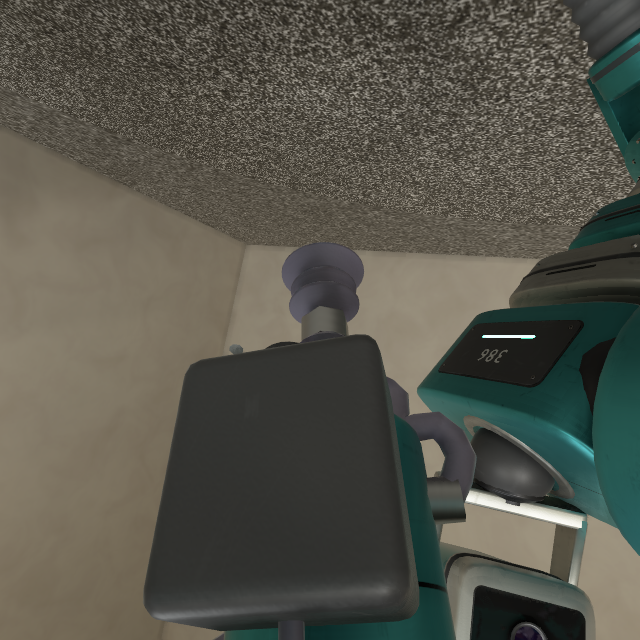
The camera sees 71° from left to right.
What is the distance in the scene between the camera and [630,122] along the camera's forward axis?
0.58m

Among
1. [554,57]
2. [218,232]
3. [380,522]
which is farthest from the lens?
[218,232]

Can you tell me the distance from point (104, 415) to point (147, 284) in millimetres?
1152

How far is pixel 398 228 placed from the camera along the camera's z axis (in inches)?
129.56

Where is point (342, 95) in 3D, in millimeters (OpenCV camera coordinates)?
(90, -898, 1778)

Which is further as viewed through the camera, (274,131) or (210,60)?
(274,131)

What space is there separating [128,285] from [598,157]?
335.6 cm

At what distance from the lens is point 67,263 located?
3.27 meters

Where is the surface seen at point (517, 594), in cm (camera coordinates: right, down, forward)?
(13.2, 18.4, 29.8)

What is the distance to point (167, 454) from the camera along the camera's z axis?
4.30 meters

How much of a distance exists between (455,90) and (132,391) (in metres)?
3.44

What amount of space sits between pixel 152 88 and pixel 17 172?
5.032 ft

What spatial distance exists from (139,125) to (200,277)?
6.767 feet

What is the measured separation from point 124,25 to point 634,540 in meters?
2.02

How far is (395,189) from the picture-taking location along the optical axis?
259.5 cm

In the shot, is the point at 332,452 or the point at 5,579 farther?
the point at 5,579

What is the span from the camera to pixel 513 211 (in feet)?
8.44

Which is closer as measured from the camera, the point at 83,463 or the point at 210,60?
the point at 210,60

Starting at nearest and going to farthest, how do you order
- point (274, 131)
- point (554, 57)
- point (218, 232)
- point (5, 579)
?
1. point (554, 57)
2. point (274, 131)
3. point (5, 579)
4. point (218, 232)

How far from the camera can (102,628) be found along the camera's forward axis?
12.887 feet

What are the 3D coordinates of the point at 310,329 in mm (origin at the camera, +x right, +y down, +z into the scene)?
(-2, 2, 116)

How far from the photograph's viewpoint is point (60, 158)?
10.294 feet

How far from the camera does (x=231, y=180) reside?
9.794 ft
